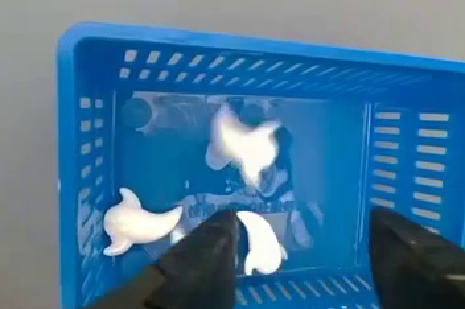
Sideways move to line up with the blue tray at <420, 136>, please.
6.1 cm to the right
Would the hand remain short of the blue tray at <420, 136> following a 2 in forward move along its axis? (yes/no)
yes
